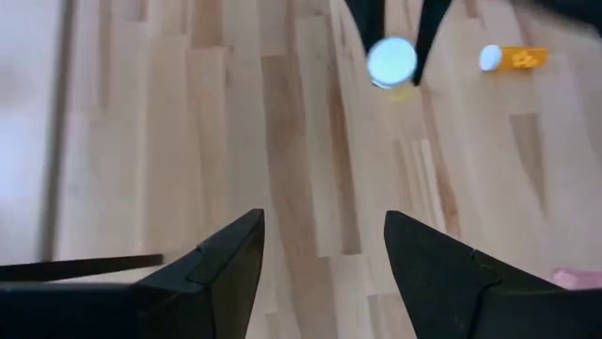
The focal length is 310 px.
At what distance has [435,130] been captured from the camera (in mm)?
341

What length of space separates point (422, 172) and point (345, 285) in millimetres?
146

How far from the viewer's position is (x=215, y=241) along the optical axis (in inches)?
3.06

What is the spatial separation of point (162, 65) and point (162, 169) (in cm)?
12.5

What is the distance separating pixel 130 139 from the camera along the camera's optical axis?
0.336 metres

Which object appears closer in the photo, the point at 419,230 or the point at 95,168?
the point at 419,230

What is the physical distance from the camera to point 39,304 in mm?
34

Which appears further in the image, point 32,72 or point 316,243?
point 32,72

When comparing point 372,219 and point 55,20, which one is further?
point 55,20

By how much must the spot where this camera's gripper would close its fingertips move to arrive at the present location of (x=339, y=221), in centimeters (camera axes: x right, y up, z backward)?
(2.8, -3.4, -21.3)

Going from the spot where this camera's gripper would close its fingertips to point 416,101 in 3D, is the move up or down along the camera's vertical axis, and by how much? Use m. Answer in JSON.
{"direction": "up", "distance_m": 0.100}

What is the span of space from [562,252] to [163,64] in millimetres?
486

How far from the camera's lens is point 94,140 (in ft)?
1.100

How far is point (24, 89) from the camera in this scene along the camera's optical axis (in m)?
0.348

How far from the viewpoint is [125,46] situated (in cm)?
35.9

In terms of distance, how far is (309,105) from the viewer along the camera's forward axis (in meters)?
0.345

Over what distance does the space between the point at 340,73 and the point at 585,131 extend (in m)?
0.283

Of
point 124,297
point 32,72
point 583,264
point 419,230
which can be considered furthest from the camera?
point 32,72

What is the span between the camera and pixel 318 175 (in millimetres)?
331

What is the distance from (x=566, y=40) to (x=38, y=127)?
2.041 feet

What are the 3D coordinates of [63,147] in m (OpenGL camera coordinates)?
(-0.265, 0.027, -0.334)

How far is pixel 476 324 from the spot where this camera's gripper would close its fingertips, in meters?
0.056

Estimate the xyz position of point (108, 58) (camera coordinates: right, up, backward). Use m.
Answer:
(-0.229, 0.133, -0.356)

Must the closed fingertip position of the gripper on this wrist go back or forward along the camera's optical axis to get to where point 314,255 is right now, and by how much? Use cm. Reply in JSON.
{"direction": "forward", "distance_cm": 20.7}

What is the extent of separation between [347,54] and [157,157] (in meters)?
0.246

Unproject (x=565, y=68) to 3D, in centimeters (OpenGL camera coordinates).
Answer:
(30.8, 12.1, -35.3)

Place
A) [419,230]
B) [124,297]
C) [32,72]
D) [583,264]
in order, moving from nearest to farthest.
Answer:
1. [124,297]
2. [419,230]
3. [583,264]
4. [32,72]
